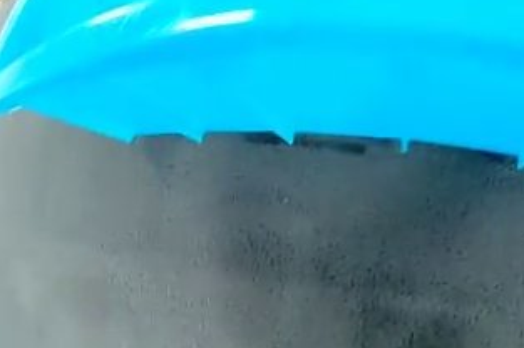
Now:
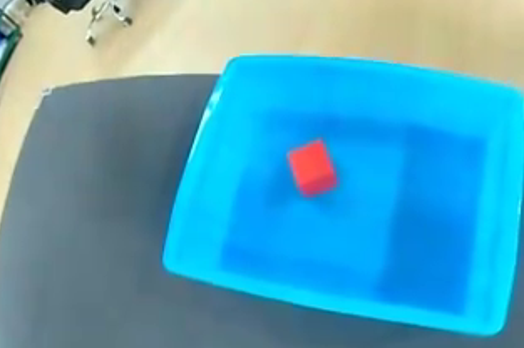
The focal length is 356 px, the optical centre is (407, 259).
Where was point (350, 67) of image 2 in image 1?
out of view
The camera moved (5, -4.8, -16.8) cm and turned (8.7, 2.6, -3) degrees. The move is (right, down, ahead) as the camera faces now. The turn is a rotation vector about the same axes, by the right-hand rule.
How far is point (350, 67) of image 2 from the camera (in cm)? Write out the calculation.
Same point in image 1: out of view, so can't triangulate
Depth ≈ 21.7 cm
